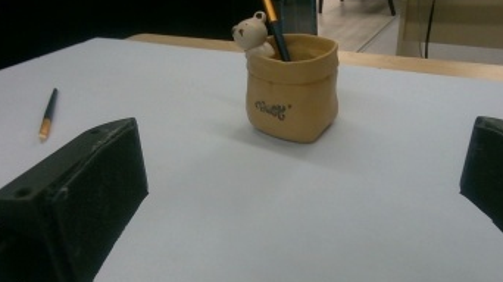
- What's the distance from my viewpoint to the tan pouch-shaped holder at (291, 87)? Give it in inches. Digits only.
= 10.0
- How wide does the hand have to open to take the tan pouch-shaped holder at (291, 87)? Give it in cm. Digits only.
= 7.7
